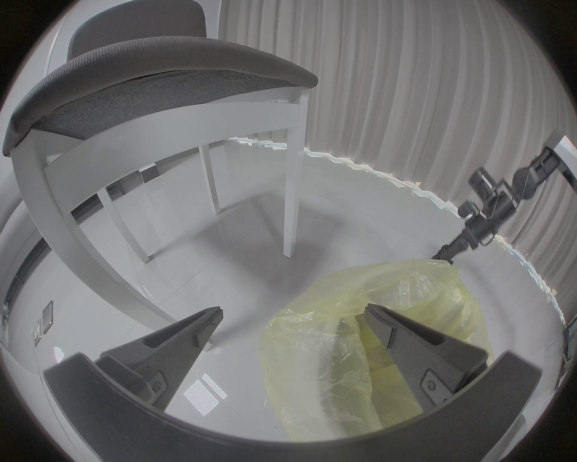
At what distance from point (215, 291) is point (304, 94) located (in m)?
0.47

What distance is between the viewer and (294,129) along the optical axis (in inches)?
9.51

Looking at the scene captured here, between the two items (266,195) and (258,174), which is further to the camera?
(258,174)

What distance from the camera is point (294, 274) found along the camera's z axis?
16.98 inches

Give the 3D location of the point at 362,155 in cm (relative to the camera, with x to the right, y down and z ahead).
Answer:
(58.9, -61.6, 110.6)

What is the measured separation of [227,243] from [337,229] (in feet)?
1.32

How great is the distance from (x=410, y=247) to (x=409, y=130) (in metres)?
0.90

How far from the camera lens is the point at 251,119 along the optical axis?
0.16 m

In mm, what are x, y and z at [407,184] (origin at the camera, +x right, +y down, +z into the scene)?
(925, -372, 1012)

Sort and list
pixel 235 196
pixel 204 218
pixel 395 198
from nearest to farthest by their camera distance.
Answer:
pixel 204 218
pixel 235 196
pixel 395 198

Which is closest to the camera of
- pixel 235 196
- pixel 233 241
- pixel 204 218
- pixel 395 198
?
pixel 233 241

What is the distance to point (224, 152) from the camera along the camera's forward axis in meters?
1.33

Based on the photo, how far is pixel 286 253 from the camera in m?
0.47

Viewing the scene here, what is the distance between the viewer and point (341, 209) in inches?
27.08

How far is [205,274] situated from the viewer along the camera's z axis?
1.342ft

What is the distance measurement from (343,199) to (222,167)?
2.806 feet

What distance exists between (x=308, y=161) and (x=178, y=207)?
0.97 meters

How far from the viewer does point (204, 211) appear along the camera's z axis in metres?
0.63

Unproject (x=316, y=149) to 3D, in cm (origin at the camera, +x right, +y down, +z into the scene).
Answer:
(25.4, -75.1, 132.1)

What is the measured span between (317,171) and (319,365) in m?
1.08

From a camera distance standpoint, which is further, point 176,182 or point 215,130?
point 176,182

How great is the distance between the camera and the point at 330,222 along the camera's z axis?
61.4cm

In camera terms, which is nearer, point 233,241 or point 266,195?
point 233,241
